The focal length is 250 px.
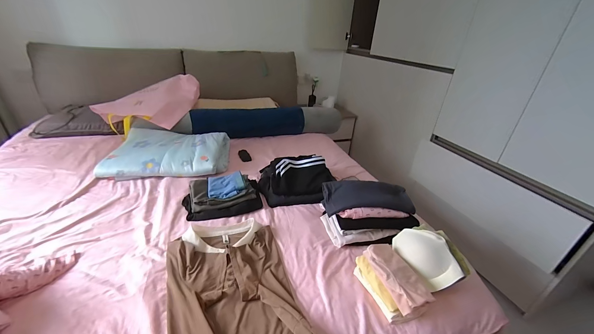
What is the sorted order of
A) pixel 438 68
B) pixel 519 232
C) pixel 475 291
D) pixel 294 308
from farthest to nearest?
pixel 438 68 → pixel 519 232 → pixel 475 291 → pixel 294 308

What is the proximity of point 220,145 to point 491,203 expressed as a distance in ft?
4.447

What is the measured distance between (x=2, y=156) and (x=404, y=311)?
1843mm

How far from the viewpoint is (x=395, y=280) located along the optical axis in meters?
0.660

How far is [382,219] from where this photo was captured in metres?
0.857

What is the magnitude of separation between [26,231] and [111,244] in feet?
0.963

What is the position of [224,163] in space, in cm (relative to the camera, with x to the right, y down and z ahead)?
(-36.2, -1.6, 123.9)

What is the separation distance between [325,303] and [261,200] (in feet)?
1.597

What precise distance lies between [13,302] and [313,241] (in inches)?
31.54

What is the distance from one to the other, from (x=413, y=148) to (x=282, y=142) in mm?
907

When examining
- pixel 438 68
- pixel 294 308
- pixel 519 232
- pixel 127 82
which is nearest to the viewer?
pixel 294 308

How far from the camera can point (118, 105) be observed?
1.436 m

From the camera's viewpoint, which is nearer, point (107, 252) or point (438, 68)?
point (107, 252)

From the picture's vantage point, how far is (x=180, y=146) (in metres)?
1.219

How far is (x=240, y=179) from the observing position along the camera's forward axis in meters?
1.016

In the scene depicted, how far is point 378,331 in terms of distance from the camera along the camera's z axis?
61.6 centimetres

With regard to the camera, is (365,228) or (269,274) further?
(365,228)

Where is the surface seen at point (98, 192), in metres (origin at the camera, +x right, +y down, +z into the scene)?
(-0.814, 0.106, 1.026)

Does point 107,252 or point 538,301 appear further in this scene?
point 538,301

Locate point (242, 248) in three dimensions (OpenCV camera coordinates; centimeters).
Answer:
(-16.8, 25.3, 77.2)

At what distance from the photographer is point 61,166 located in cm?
117.5

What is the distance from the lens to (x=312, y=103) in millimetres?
2401

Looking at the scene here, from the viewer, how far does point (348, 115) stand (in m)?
2.367
